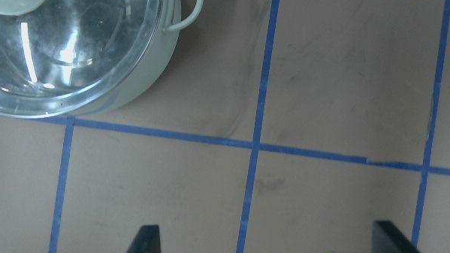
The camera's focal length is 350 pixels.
Measure the sideways offset of the pot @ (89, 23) from the jaws. In centimeters, please. Use a full sentence. Laterally, the pot lies away from the gripper tips by 18.1 cm left.
remaining fingertip advance to the pot? In centimeters, please. Use a full sentence. The pot lies ahead of the gripper tips, along the gripper axis, by 24.8 cm.
Give the up/down error between the gripper's forward axis and the pot, measured in the wrist camera view. In centimeters, please. Use a full sentence. Measured in the wrist cam image, the pot's vertical distance from the end effector's aim line is 12.5 cm up.
